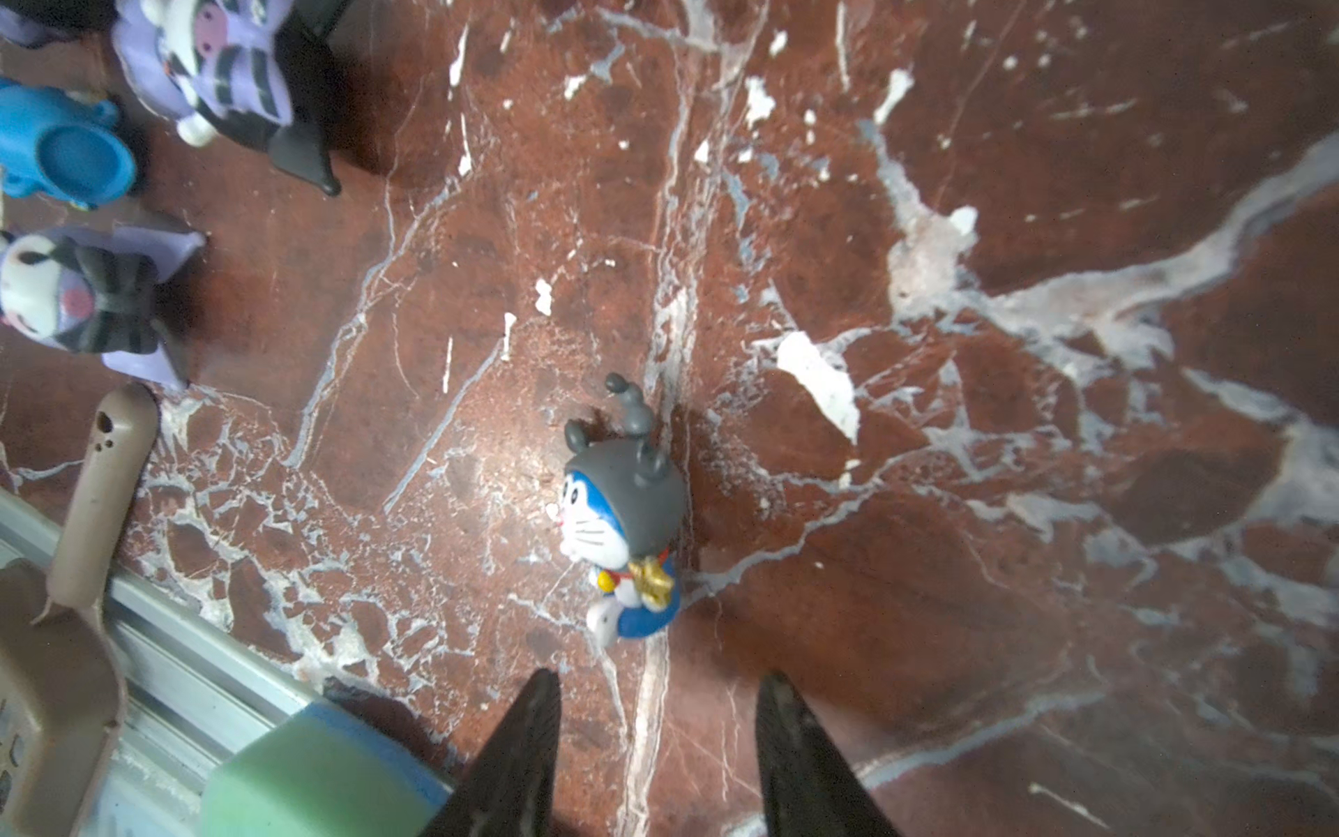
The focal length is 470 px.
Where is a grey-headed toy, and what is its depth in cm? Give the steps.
Location: (625, 495)
Endpoints: (558, 506), (684, 515)
Apparent span = √((684 - 558)² + (515 - 506)²) = 126 px
Physical span ≈ 2.8 cm
Distance = focal length · physical span / apparent span = 470 · 2.8 / 126 = 10.4 cm
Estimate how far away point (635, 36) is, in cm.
11.3
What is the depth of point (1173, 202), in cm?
9.0
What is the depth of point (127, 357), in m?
0.155
